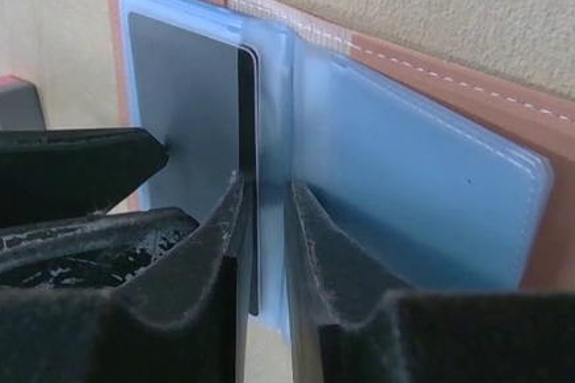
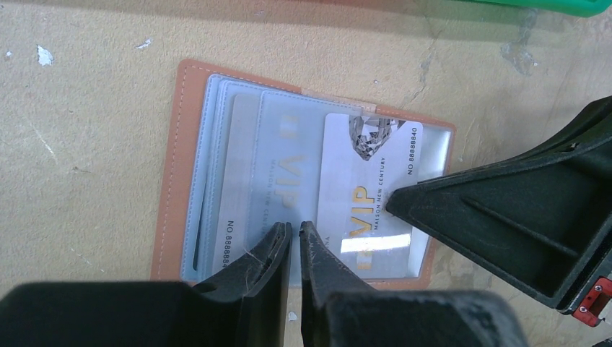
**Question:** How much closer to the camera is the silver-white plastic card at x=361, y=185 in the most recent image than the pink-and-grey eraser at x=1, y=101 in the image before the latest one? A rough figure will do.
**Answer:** 104 mm

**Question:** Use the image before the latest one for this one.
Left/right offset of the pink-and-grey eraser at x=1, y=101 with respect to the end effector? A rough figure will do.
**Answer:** 129 mm left

